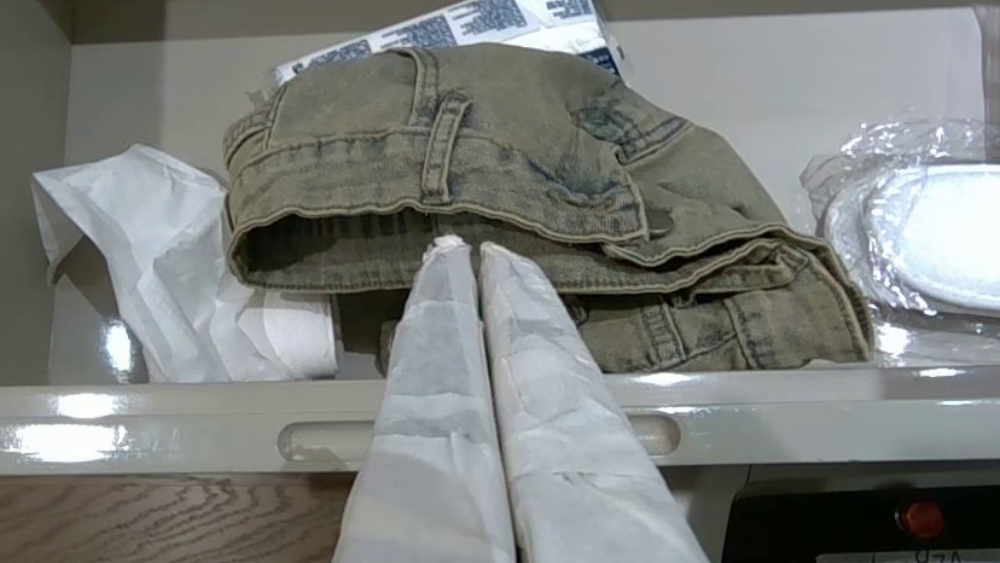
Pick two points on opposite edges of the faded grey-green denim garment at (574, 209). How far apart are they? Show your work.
Actual size: about 27.9 cm
Endpoints: (231, 127), (843, 274)
Size in pixels = sqrt((843 - 231)^2 + (274 - 127)^2) = 629 px
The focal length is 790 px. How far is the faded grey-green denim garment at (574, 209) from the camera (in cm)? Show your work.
Distance = focal length * actual size / size in pixels = 790 * 27.9 / 629 = 35.0 cm
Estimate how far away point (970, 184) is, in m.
0.437
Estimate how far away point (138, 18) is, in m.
0.517
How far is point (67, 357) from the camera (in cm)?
47.7
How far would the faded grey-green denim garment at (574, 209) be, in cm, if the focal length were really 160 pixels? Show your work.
Distance = focal length * actual size / size in pixels = 160 * 27.9 / 629 = 7.1 cm
